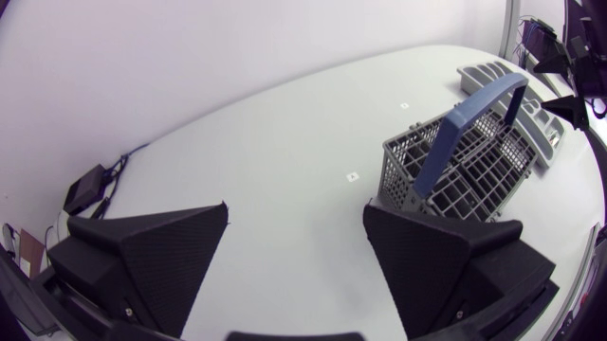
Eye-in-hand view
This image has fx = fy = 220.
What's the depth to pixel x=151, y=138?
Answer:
Depth: 57.2 cm.
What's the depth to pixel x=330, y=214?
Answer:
Depth: 31.6 cm.
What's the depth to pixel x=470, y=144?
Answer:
Depth: 20.1 cm.
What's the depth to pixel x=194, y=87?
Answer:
Depth: 52.9 cm.
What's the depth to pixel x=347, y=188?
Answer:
Depth: 34.1 cm.
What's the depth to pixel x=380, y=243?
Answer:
Depth: 8.7 cm.
